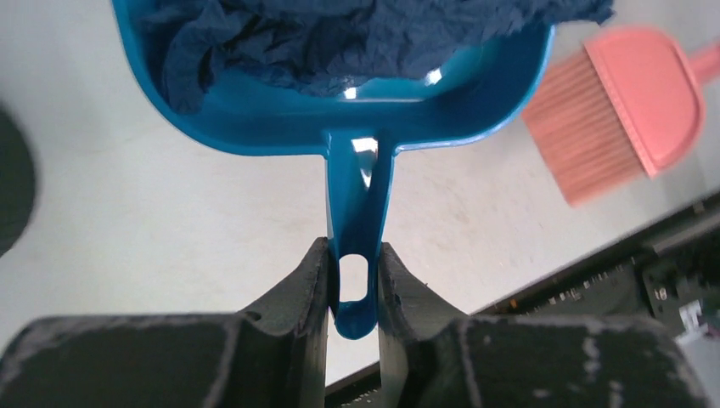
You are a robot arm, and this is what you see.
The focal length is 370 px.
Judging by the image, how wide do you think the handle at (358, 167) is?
0.018 metres
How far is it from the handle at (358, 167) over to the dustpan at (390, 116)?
0.022 metres
